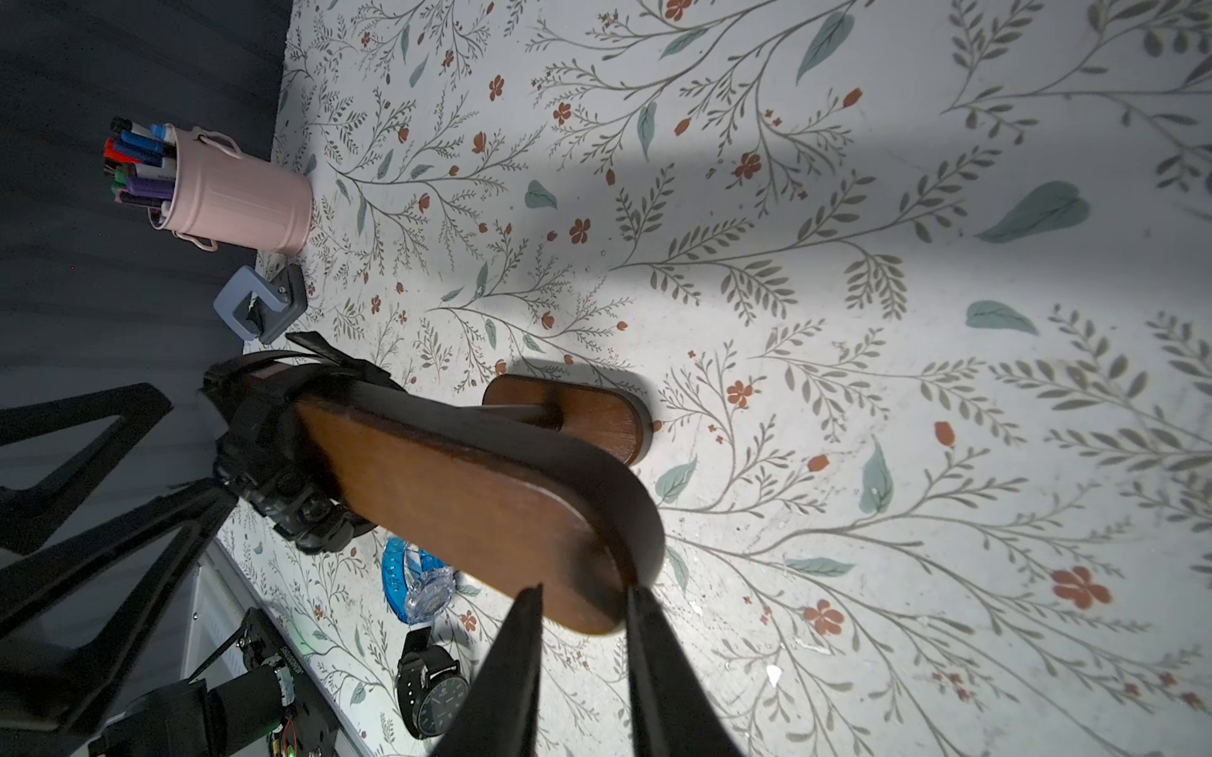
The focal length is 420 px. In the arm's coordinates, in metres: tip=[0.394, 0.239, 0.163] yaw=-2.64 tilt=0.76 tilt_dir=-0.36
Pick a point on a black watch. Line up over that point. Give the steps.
Black watch: pixel (431, 684)
Where the gripper would land: (596, 608)
Offset right in the image ~ -0.214 m
Offset up in the image ~ -0.143 m
Image right, in the arm's axes = (cos(yaw), sin(yaw)) = (cos(-2.64), sin(-2.64)) = (-0.877, -0.481)
Image up, in the arm's axes = (-sin(yaw), cos(yaw)) = (0.481, -0.877)
Move = offset right * image right + offset up * image up = -0.214 * (-0.877, -0.481) + (-0.143) * (0.481, -0.877) = (0.119, 0.228) m
New position = tip + move = (0.394, 0.239) + (0.119, 0.228) = (0.513, 0.467) m
Distance to move = sqrt(0.119**2 + 0.228**2) = 0.257 m
Lined up before the move (within 0.02 m)? 0.257 >= 0.02, so no
